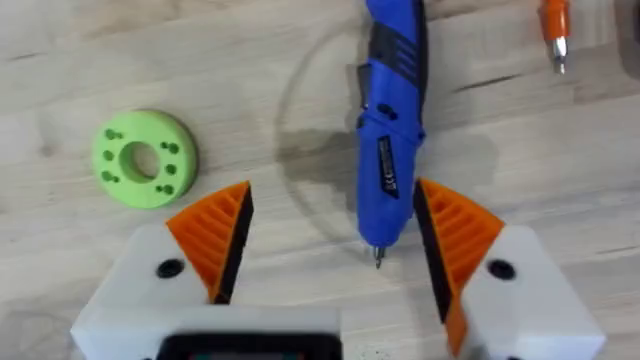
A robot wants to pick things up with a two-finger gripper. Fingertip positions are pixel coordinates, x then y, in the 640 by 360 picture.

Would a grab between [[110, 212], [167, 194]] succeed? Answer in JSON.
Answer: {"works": false, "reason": "finger_hits_object"}

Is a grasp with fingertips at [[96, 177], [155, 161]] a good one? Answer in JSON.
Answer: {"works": true}

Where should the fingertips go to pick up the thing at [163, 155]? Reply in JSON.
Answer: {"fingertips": [[124, 102], [148, 157]]}

